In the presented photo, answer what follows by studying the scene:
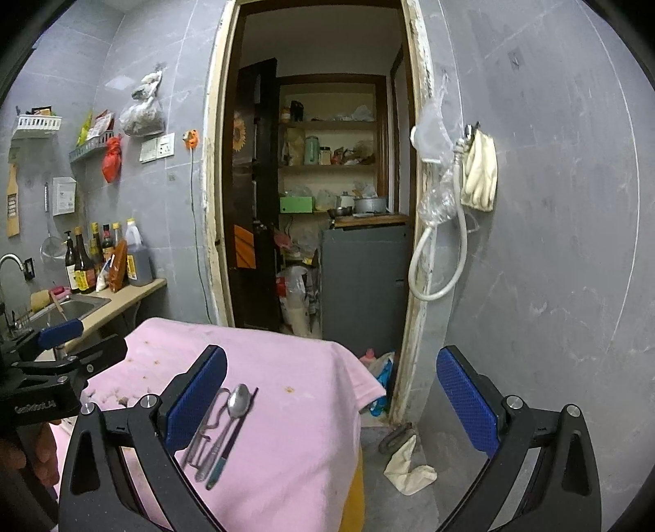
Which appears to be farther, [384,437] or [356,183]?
[356,183]

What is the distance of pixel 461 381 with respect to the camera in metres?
0.080

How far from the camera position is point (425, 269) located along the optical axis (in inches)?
30.31

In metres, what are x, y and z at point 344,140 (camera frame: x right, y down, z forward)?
(0.119, -1.112, 1.848)

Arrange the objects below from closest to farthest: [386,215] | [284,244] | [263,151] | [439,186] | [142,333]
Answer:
[142,333] → [439,186] → [386,215] → [263,151] → [284,244]

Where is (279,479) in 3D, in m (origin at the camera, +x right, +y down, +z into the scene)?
(-0.055, 0.222, 0.206)

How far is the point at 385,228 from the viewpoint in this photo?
1113mm

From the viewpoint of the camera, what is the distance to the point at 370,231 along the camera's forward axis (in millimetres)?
1111

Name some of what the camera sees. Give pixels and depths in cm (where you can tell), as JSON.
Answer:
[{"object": "spoon", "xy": [237, 404], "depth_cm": 30.0}, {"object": "bottles", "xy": [85, 262]}]

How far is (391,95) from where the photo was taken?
151.9cm

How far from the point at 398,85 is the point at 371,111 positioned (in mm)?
397

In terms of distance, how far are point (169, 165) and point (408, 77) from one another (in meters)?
0.906

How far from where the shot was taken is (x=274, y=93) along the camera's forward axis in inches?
53.20

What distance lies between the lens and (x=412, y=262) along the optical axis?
2.093 feet

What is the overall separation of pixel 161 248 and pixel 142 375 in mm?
605

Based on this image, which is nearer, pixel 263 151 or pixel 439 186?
pixel 439 186

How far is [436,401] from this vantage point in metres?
0.830

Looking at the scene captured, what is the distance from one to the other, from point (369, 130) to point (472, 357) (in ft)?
6.137
